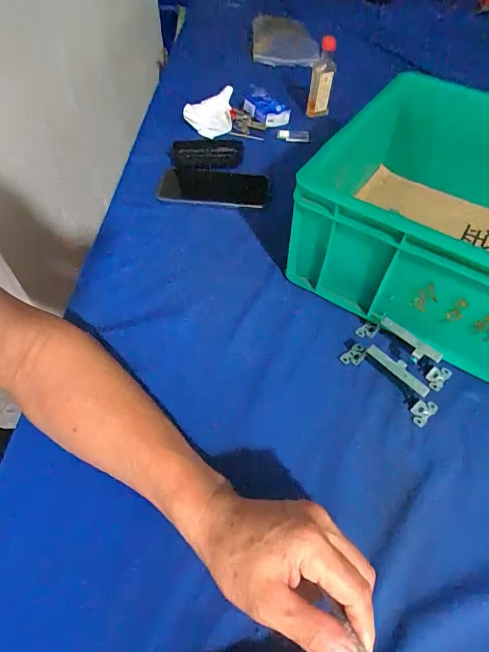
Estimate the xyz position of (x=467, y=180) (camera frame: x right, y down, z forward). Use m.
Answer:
(0.312, -0.204, 0.544)

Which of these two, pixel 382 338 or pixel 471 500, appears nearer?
pixel 471 500

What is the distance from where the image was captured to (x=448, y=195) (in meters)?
0.553

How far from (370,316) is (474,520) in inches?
8.71

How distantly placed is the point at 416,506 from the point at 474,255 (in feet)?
0.735

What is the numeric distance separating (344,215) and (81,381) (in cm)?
27.6

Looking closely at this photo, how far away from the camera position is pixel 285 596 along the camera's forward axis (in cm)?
24.6

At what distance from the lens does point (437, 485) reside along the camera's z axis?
14.14 inches

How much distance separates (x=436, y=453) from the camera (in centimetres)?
37.5

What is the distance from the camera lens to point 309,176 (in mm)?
379

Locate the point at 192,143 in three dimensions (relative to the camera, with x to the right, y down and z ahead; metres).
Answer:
(-0.079, -0.277, 0.592)

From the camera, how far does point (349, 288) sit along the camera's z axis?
1.458ft

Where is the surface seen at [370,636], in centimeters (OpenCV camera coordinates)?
(7.8, 19.0, 23.8)

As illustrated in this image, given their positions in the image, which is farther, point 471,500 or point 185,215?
point 185,215

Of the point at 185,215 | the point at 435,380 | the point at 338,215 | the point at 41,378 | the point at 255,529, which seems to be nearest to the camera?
the point at 255,529

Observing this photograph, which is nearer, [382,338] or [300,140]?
[382,338]

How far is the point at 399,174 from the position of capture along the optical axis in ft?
1.848

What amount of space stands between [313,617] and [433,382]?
0.868 ft

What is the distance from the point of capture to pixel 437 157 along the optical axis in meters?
0.526

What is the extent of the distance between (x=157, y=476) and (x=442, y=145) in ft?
1.711

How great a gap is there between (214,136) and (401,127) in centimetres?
30.3

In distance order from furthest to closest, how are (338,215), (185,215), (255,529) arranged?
(185,215) → (338,215) → (255,529)

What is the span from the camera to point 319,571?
0.804 ft
